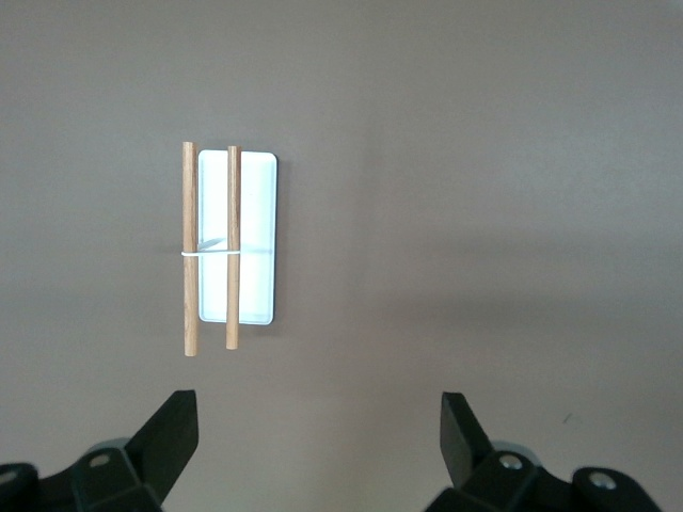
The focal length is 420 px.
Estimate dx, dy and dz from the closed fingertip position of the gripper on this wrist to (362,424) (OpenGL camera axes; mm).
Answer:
(37, -186, -461)

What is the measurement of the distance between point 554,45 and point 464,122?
150mm

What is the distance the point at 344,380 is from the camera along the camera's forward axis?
61.5cm

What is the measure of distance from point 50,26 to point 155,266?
34.3cm

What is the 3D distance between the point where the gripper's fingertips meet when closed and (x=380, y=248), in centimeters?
43.1

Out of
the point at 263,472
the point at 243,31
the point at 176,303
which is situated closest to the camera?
the point at 243,31

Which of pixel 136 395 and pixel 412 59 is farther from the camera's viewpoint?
pixel 136 395

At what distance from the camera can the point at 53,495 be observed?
10.0cm

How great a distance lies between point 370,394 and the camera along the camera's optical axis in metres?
0.618

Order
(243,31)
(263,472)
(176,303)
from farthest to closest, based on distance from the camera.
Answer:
(263,472) → (176,303) → (243,31)

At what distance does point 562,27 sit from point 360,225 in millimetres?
371

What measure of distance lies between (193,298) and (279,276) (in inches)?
5.73

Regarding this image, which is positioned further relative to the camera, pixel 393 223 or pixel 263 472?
pixel 263 472

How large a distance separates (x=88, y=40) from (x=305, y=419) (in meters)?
0.612

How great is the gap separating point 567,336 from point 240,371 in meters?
0.483

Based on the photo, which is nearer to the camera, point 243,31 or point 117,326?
point 243,31

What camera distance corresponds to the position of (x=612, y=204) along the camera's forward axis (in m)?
0.569

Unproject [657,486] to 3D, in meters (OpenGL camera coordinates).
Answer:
(0.481, -0.348, -0.633)

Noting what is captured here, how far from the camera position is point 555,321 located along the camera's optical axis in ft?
1.955

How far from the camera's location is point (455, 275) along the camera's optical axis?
1.930 ft

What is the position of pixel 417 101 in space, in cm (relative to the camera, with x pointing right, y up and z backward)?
(9.8, 21.3, -55.3)

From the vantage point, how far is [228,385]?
0.620 meters

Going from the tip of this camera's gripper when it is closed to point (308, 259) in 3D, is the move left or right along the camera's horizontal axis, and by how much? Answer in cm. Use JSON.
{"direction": "left", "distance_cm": 4.1}

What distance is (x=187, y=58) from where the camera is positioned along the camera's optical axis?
0.549m

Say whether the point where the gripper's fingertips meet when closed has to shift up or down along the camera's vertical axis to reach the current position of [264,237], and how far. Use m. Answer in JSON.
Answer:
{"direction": "up", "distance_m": 0.095}

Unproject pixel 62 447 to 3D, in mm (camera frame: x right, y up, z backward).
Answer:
(-441, -292, -640)

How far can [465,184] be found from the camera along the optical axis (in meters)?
0.569
